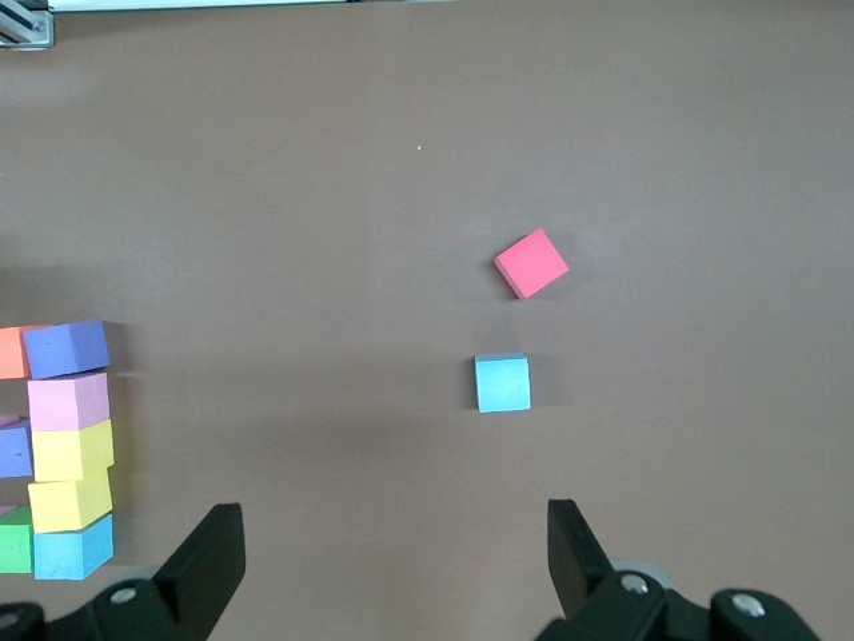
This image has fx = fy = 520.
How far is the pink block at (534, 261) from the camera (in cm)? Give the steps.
True size ≈ 6.5 cm
Endpoints: (507, 280), (555, 248)
Apparent size = √((555 - 507)² + (280 - 248)²) = 58 px
Distance = focal length · true size / apparent size = 520 · 6.5 / 58 = 58.3 cm
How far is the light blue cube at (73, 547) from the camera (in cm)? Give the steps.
True size ≈ 6.2 cm
Endpoints: (69, 531), (82, 579)
Apparent size = √((82 - 69)² + (579 - 531)²) = 50 px
Distance = focal length · true size / apparent size = 520 · 6.2 / 50 = 64.5 cm
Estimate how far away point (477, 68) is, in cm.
63.2
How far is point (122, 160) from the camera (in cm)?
66.3
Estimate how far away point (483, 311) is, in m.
0.650
